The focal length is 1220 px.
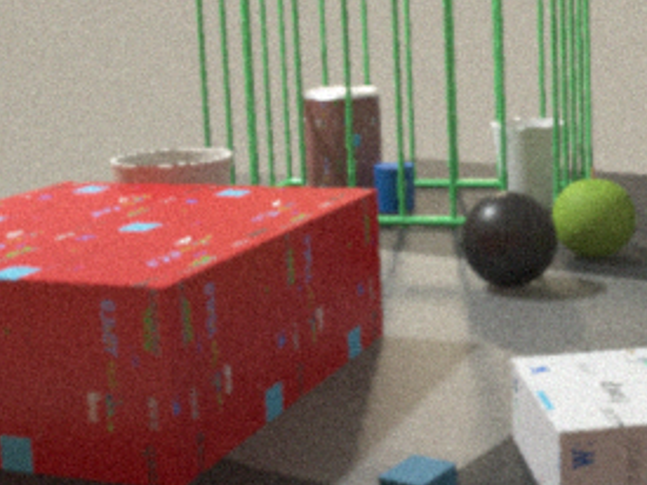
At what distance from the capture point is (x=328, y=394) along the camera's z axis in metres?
0.651

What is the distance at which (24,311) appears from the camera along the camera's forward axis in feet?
1.824

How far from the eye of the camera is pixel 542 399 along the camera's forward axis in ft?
1.668

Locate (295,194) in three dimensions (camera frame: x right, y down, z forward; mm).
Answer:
(-16, -29, 727)

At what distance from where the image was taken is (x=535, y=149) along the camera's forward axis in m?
1.087

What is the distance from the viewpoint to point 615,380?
1.722 feet

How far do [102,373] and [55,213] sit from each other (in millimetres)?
187

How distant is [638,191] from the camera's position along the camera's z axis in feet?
3.826

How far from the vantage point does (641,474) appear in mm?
478

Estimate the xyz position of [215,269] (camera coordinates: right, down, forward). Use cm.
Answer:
(-4.8, 1.2, 56.0)

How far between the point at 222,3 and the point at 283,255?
0.556 meters

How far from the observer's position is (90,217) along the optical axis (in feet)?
2.258
